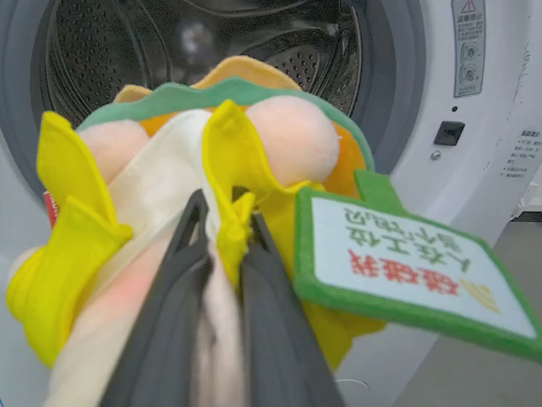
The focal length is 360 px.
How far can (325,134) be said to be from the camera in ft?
0.392

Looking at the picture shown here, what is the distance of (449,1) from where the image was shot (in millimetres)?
270

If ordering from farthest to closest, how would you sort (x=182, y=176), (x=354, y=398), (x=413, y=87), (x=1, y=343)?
1. (x=354, y=398)
2. (x=1, y=343)
3. (x=413, y=87)
4. (x=182, y=176)

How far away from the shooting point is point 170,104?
5.69 inches

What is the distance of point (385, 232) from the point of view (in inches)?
3.54

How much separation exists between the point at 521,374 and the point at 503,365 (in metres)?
0.032

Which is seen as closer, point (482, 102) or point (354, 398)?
point (482, 102)

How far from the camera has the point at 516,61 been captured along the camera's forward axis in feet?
0.969

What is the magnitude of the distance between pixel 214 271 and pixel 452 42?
30.0cm

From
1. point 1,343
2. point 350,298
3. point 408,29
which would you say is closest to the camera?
point 350,298

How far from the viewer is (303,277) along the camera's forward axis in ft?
0.234

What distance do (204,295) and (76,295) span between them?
3.8cm

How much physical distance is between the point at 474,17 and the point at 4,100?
36.5cm

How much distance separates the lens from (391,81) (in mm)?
300

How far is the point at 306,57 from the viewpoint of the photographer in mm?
616

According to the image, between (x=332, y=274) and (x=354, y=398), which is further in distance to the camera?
(x=354, y=398)

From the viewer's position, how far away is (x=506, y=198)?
1.212 feet

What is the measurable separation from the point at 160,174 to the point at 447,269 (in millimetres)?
77

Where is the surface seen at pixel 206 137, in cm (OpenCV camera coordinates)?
(-1.7, -1.7, 8.9)

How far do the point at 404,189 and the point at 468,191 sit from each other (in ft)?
0.192

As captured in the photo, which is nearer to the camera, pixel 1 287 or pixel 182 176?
pixel 182 176

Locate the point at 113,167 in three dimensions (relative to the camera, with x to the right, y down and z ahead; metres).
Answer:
(-0.052, -0.012, 0.110)

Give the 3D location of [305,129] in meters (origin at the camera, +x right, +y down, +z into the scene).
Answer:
(0.010, -0.024, 0.115)
